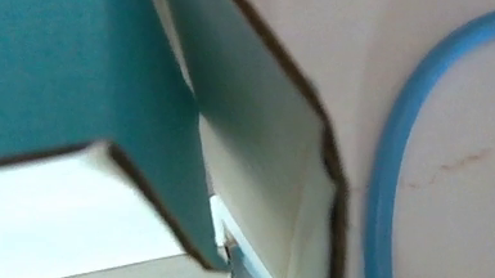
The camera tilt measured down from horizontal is 72°.
